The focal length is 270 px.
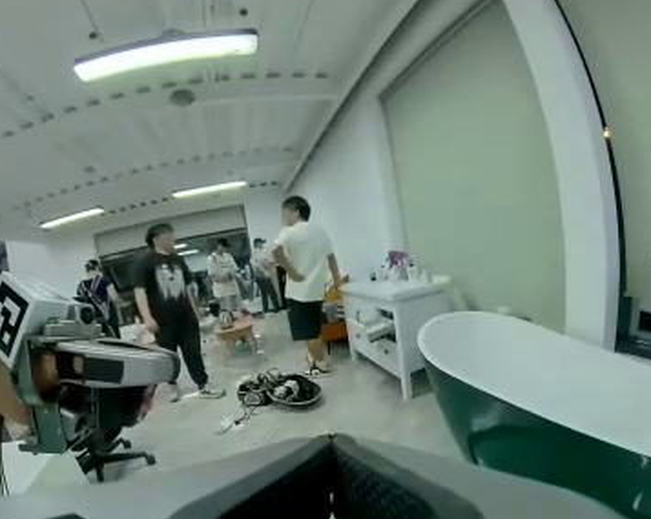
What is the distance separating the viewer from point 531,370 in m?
1.053

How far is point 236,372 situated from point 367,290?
5.735ft

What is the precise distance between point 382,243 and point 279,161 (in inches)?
102.04

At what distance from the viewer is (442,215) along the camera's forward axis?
2050mm

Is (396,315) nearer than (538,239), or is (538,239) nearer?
(538,239)

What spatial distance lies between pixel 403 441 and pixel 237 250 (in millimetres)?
4396

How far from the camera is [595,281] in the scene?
2.951ft

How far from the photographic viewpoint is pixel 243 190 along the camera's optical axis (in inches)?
193.73

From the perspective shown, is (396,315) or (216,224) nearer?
(396,315)

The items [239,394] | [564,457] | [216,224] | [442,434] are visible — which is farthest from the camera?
[216,224]

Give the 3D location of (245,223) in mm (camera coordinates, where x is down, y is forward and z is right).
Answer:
(-680, 4974, -1455)

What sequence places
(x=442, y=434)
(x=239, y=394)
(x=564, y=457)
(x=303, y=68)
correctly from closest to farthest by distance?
(x=564, y=457)
(x=442, y=434)
(x=239, y=394)
(x=303, y=68)

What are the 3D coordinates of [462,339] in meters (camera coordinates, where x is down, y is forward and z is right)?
(0.402, 1.286, 0.710)

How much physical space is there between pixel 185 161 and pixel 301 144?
69.17 inches

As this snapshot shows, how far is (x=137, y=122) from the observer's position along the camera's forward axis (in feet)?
8.413

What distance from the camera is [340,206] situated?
3461mm

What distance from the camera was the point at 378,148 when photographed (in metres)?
2.504

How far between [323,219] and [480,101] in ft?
9.164

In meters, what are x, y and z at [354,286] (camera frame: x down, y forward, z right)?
(0.233, 2.347, 0.251)

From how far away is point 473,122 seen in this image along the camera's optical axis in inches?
64.35

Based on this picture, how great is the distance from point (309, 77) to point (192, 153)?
6.919 feet

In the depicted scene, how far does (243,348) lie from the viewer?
357.8cm

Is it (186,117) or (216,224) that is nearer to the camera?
(186,117)
